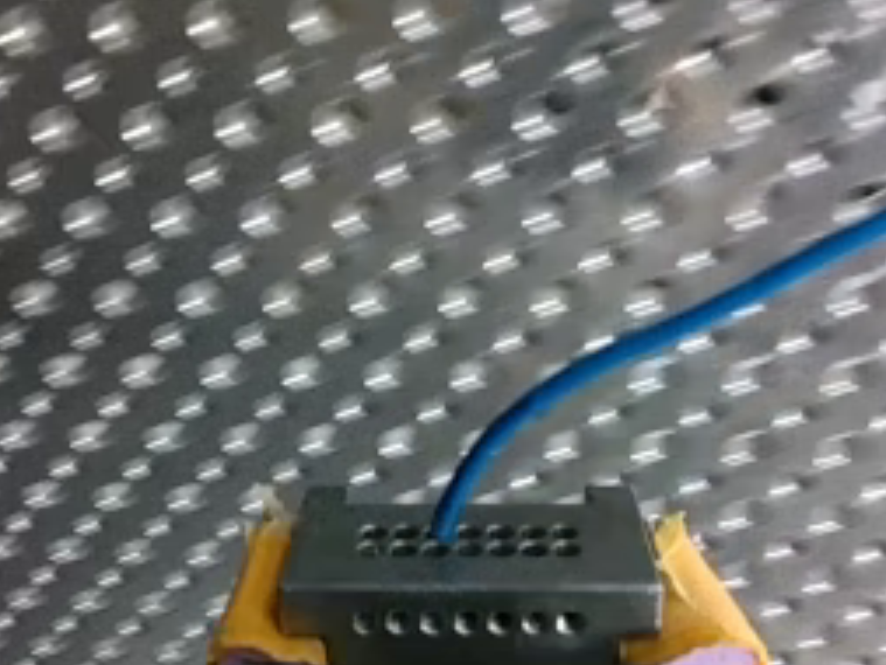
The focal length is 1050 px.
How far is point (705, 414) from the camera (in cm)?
23.9
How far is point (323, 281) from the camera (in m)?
0.233
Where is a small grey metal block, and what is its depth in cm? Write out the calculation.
Pixel: (530, 596)
Edge pixels: (281, 577), (656, 577)
Apparent size = 656 - 281 = 375 px
Actual size ≈ 4.1 cm
Depth = focal length · actual size / apparent size = 1050 · 4.1 / 375 = 11.5 cm
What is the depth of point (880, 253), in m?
0.210
